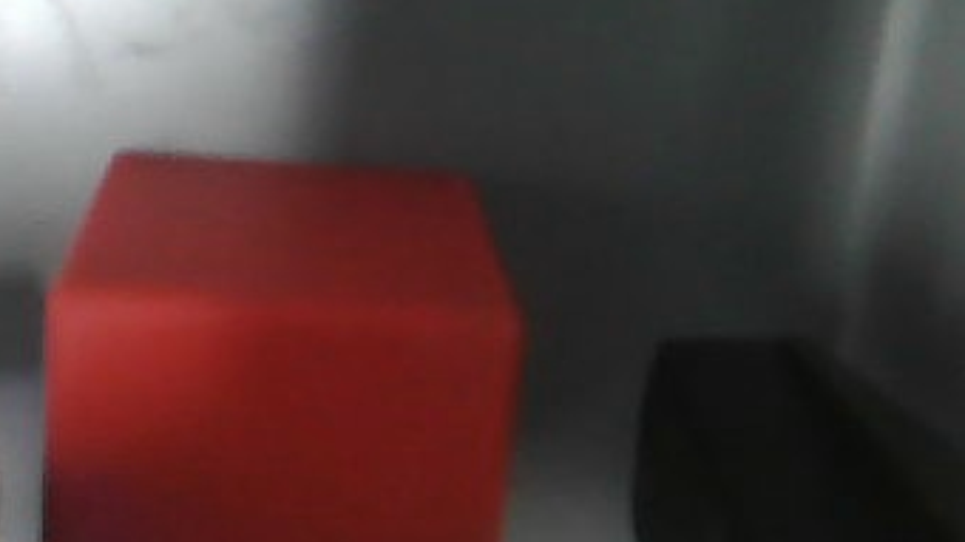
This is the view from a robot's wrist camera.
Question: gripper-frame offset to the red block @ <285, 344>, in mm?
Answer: 1 left, 16 up and 14 back

